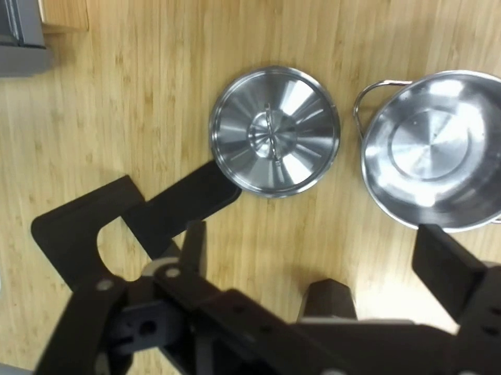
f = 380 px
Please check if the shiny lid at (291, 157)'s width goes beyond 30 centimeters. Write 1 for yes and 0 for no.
0

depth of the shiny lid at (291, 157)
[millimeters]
360 millimeters.

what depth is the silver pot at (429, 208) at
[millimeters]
319 millimeters.

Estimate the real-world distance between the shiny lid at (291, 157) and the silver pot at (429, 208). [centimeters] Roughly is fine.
13 centimeters.

